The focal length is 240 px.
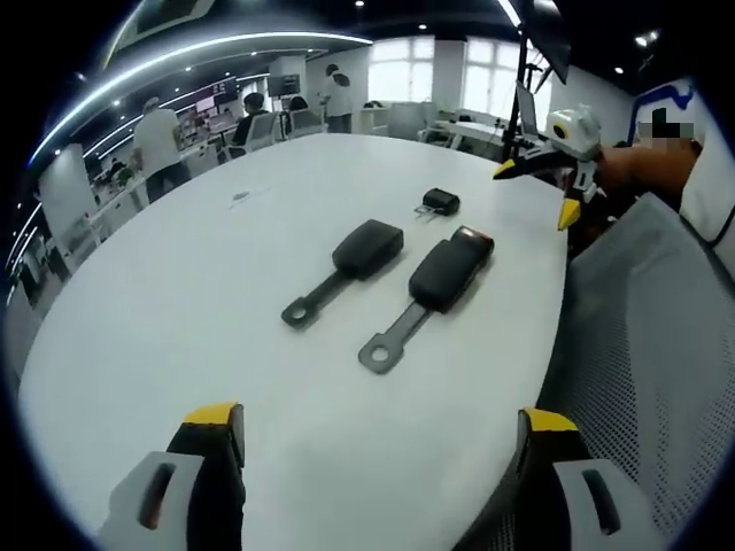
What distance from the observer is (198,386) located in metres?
0.156

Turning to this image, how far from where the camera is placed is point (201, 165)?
1608 millimetres

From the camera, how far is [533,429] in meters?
0.071

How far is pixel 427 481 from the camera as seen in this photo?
123 millimetres

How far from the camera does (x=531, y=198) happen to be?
46.2 centimetres

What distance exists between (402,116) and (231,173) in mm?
2494

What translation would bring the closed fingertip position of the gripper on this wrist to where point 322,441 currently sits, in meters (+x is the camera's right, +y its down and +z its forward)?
(-0.041, 0.043, 0.026)

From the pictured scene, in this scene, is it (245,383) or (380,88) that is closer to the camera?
(245,383)

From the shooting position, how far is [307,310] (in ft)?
0.721

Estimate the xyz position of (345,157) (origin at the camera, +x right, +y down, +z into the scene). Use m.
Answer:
(-0.087, -0.371, 0.595)

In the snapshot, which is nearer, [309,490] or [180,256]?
[309,490]

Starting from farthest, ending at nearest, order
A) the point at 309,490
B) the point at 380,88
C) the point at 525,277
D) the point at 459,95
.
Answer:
the point at 380,88 > the point at 459,95 > the point at 525,277 > the point at 309,490

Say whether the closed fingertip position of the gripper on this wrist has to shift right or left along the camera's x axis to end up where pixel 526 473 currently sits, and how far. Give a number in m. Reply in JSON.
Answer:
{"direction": "right", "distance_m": 0.045}

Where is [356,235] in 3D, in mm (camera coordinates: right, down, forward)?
(-22, -62, 263)

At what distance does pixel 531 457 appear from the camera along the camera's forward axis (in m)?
0.057

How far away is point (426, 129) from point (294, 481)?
9.671 feet

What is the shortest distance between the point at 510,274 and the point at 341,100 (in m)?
3.576

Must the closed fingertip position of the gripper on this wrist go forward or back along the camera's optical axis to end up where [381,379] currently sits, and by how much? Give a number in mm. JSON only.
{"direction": "forward", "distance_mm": 63}

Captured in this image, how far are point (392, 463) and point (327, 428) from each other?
5.0 centimetres

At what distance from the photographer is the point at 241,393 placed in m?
0.159

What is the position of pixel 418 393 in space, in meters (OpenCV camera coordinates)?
(0.031, 0.076, 0.171)

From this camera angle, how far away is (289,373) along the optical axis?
0.578ft

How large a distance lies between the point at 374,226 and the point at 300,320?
135mm

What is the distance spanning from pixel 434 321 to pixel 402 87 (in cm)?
474.1

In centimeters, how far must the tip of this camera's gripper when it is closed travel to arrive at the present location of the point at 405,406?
5.6

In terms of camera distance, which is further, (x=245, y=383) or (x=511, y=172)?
(x=511, y=172)

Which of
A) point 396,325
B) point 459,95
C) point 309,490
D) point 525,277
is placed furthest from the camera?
point 459,95
